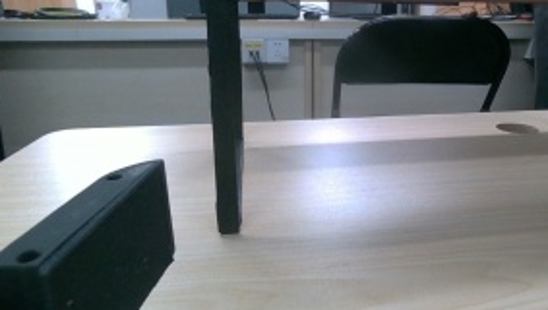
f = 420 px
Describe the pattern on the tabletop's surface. The tabletop has a light, pale wood-grain pattern.
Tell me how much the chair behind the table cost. I can't tell what the chair cost from this photo.
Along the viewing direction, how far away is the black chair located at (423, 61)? About 38 inches.
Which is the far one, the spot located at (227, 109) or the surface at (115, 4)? The surface at (115, 4).
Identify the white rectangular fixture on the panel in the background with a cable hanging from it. It is an electrical wall outlet.
